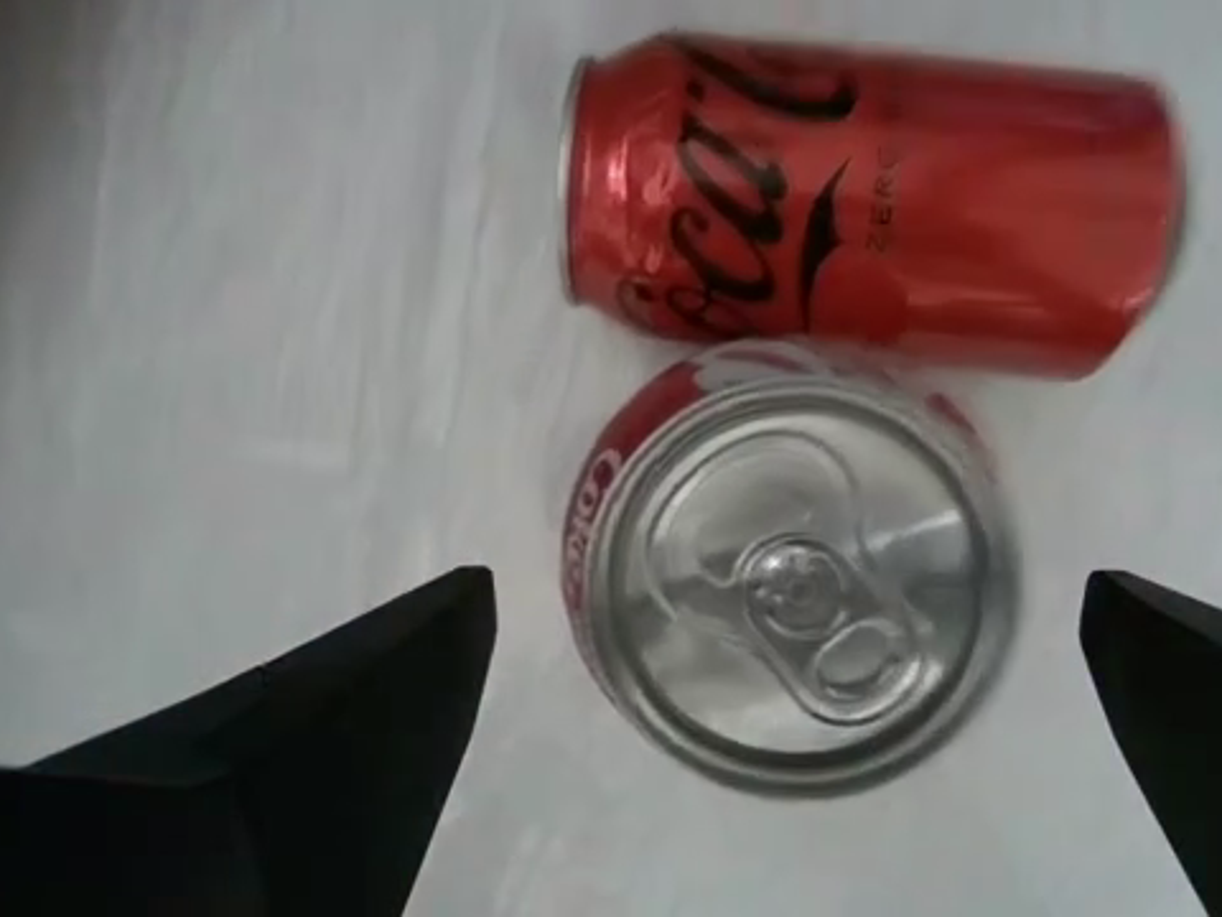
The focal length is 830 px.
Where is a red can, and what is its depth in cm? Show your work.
Pixel: (907, 202)
Edges: (560, 173), (1176, 233)
Size in the image = √((1176 - 560)² + (233 - 173)²) = 619 px
Physical size ≈ 11.6 cm
Depth = focal length · physical size / size in the image = 830 · 11.6 / 619 = 15.6 cm
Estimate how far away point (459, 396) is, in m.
0.221
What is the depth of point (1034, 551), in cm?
22.2
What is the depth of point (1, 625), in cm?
23.0
